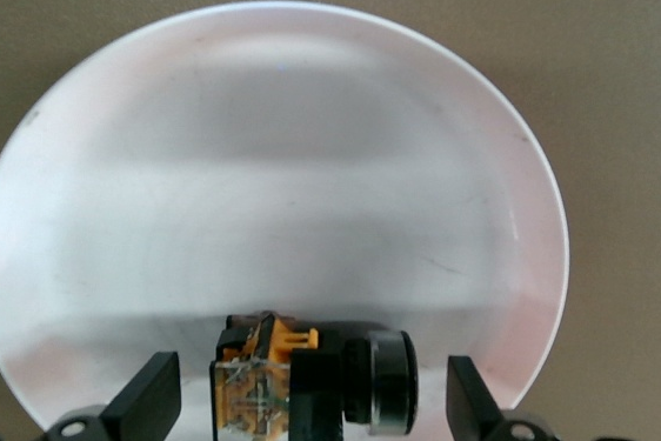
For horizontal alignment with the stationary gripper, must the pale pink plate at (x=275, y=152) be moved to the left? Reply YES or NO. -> NO.
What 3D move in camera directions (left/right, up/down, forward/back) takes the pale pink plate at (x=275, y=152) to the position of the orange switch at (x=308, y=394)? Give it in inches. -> Right by 0.4 in, down by 3.0 in and back by 0.1 in.
